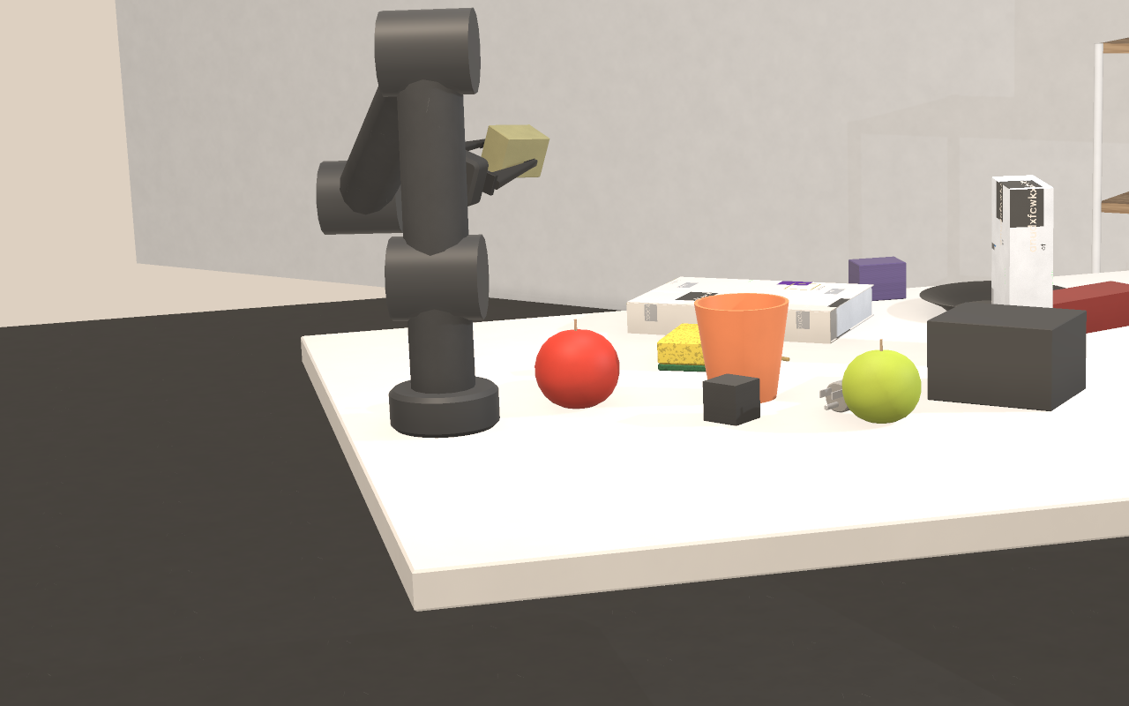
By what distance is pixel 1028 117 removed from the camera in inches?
214.09

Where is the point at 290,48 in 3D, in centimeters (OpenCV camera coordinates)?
(-88.2, -98.1, 688.3)

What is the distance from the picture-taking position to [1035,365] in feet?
6.011

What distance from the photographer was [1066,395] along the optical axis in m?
1.864

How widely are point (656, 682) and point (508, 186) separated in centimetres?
331.7

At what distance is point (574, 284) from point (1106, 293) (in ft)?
14.009

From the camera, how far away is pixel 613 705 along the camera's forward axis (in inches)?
127.50

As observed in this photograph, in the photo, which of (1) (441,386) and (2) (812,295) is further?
(2) (812,295)

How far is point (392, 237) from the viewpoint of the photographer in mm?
1841

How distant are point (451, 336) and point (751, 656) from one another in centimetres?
171.9

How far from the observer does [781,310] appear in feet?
6.194

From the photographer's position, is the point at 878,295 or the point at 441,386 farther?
the point at 878,295

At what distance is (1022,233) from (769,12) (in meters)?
3.936

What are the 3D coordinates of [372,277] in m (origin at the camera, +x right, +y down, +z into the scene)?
(-0.616, -0.242, 6.865)

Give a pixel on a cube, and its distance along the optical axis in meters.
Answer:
(731,399), 1.825 meters

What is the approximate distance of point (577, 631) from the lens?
3.571m

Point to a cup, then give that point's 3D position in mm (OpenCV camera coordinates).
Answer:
(743, 336), at (158, -14, 1879)

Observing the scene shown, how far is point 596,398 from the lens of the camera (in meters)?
1.889

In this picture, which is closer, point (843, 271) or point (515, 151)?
point (515, 151)
